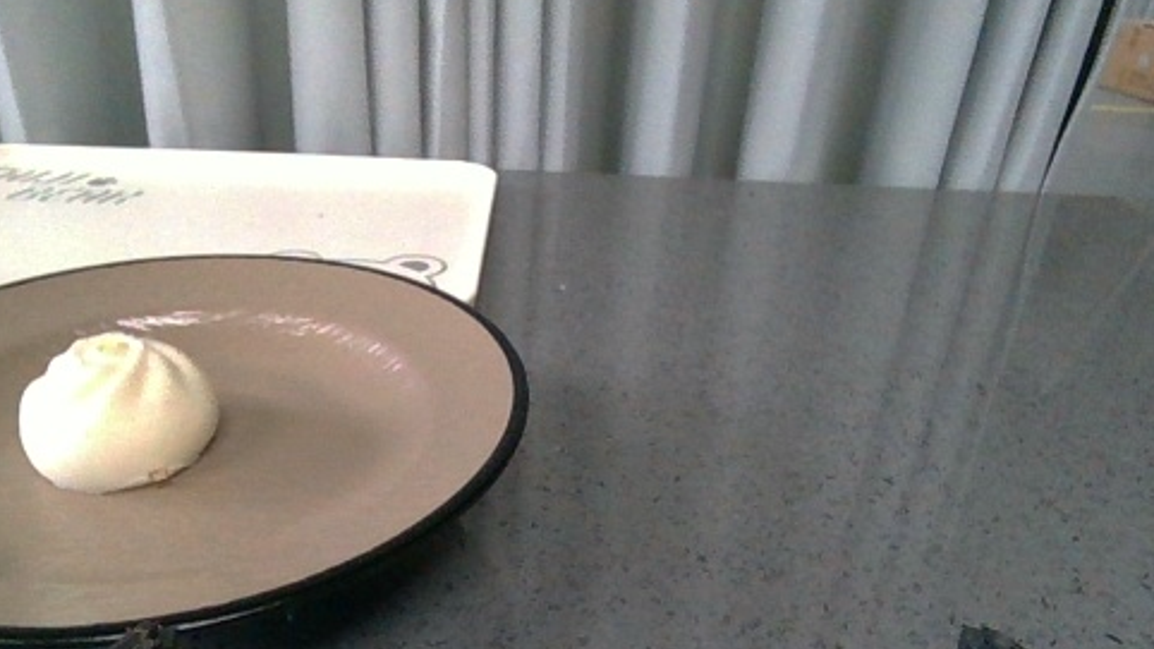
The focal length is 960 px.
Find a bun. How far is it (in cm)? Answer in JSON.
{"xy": [123, 410], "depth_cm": 27.4}
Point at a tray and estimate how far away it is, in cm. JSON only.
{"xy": [254, 211], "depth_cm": 60.4}
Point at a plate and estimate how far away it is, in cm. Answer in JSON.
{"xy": [353, 415], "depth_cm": 32.1}
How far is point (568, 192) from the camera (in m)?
0.66
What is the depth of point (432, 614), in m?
0.28
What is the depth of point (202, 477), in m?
0.29
